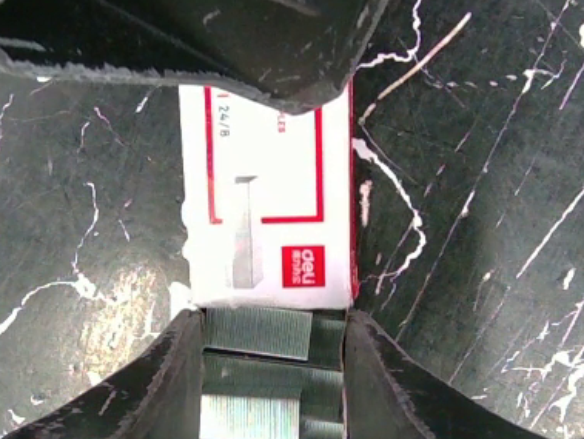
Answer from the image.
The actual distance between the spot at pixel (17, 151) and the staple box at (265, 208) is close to 73 millimeters.
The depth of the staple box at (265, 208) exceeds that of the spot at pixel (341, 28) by 41 millimeters.
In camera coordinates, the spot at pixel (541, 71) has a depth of 144 millimeters.
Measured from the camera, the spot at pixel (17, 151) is 162 millimeters away.
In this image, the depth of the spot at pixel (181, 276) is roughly 158 millimeters.
